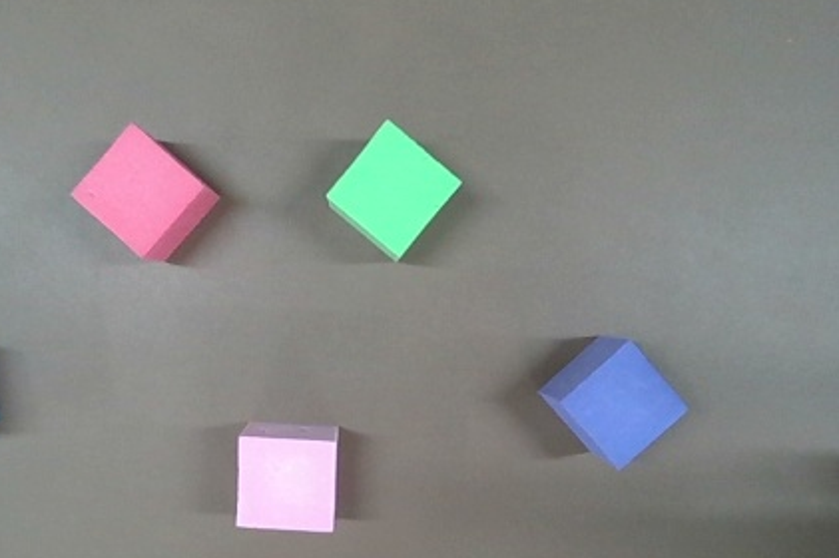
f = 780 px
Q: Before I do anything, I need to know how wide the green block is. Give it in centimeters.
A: 6.1 cm
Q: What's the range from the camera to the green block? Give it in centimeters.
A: 47.3 cm
